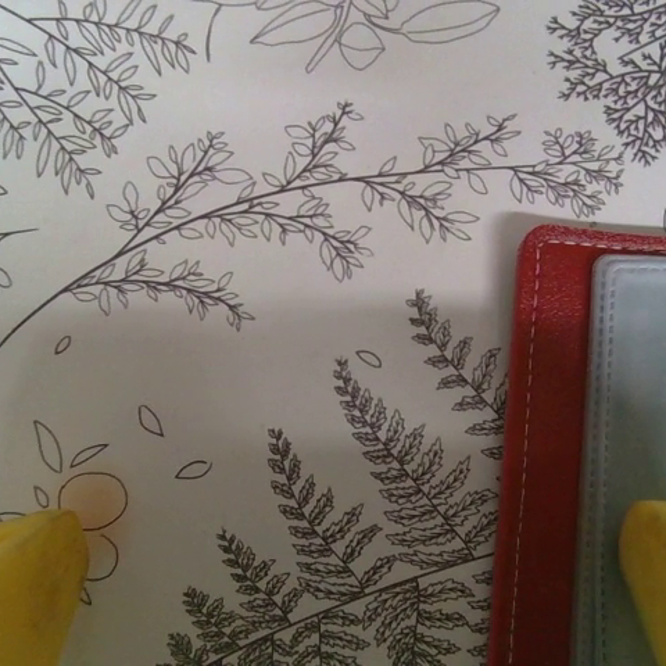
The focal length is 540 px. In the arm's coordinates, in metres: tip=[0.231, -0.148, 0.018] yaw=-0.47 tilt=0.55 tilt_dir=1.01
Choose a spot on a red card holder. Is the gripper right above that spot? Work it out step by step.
Red card holder: pixel (533, 593)
Spot straight below the gripper: (349, 521)
Gap right in the picture ≈ 0.032 m
Gap up in the picture ≈ -0.013 m
Picture right, in the arm's axes = (cos(yaw), sin(yaw)) = (cos(-0.47), sin(-0.47)) = (0.892, -0.453)
Picture up, in the arm's axes = (-sin(yaw), cos(yaw)) = (0.453, 0.892)
Move = gap right × picture right + gap up × picture up = 0.032 × (0.892, -0.453) + (-0.013) × (0.453, 0.892) = (0.023, -0.026) m
Goal = tip + move = (0.231, -0.148) + (0.023, -0.026) = (0.254, -0.174) m
Length of the move = √(0.023² + (-0.026)²) = 0.035 m
Lined up (within 0.02 m)? 0.035 ≥ 0.02, so no
